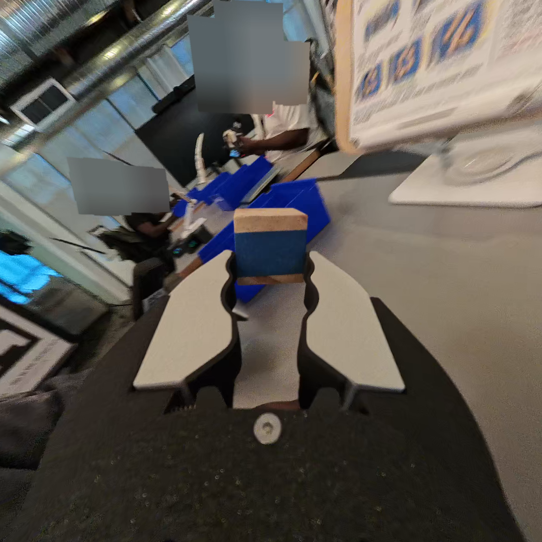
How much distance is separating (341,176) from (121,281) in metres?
4.86

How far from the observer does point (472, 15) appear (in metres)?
0.21

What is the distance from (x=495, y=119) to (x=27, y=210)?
5.81m

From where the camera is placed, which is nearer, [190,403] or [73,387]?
[190,403]

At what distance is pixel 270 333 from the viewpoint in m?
0.38

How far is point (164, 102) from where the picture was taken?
321.2 centimetres

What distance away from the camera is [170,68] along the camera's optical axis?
3.96 m

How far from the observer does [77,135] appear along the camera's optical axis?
4.00 metres

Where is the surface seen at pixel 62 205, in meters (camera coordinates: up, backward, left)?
(1.195, -4.177, 3.835)

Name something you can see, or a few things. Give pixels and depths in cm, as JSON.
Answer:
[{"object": "grey table", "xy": [425, 293], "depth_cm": 26.7}, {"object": "printed board", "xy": [440, 64], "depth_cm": 24.5}, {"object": "wooden cube", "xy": [269, 246], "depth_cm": 12.4}]

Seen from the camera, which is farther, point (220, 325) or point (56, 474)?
point (220, 325)

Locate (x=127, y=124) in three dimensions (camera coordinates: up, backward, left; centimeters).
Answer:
(270.9, -420.1, 264.7)

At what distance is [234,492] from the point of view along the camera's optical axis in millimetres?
41

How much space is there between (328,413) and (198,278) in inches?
2.92

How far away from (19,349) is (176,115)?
383.5cm

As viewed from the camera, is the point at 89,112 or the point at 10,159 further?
the point at 89,112

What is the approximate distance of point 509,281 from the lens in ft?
0.74

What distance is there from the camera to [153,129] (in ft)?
10.94
